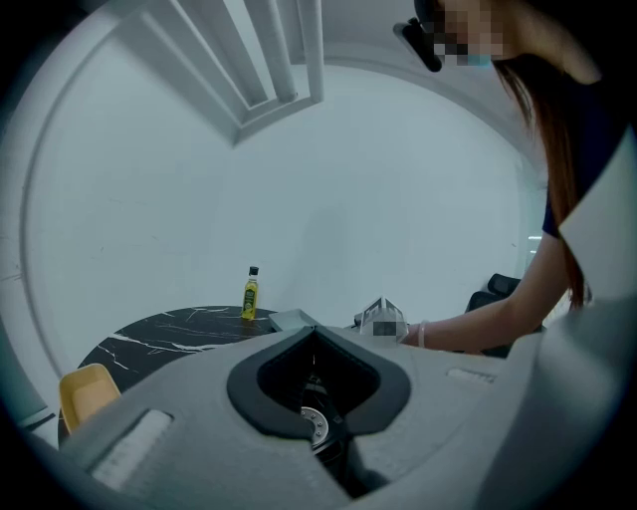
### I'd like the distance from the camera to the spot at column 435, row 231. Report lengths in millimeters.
758 millimeters

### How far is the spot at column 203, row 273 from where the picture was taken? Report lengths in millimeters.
836 millimeters

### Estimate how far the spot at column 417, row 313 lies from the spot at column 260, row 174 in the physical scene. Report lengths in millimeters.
1289 millimeters

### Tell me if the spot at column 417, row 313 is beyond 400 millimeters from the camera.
Yes

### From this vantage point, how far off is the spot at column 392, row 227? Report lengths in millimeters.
780 millimeters

